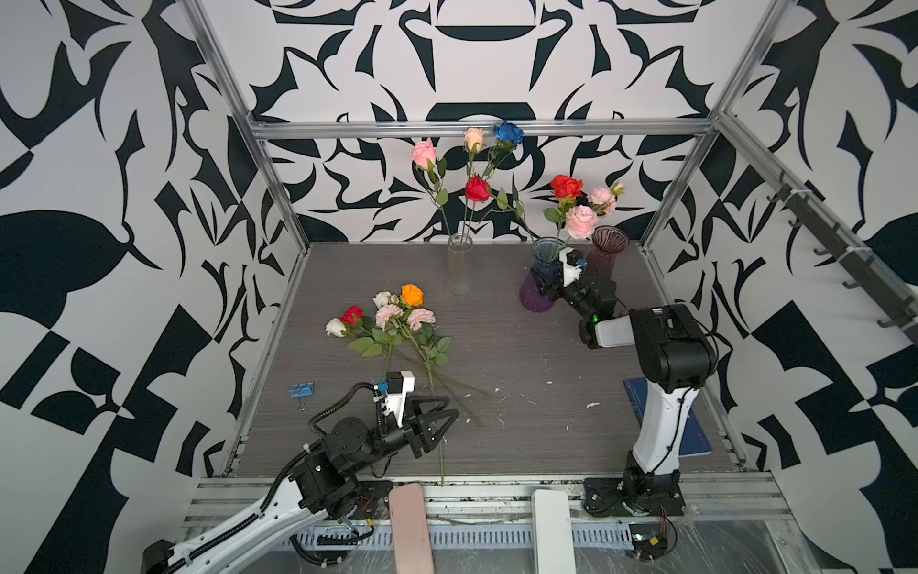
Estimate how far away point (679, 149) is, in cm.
102.9
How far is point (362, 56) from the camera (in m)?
0.84
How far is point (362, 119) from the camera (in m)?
0.96
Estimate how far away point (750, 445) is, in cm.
84.6
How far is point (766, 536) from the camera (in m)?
0.72
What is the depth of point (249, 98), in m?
0.91
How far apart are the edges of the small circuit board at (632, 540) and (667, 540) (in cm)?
6.7
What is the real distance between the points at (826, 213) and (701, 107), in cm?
43.0
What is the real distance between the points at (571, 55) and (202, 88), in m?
0.84
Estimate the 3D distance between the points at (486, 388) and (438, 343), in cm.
16.8
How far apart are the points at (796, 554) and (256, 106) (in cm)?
153.8
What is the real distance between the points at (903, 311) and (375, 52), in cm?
104.9
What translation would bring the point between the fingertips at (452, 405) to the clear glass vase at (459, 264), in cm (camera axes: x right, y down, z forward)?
1.4, -28.7, 34.0
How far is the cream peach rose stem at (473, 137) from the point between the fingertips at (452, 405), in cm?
61.3
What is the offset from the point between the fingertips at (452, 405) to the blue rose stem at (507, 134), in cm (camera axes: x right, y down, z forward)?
12.9, -59.0, 16.7
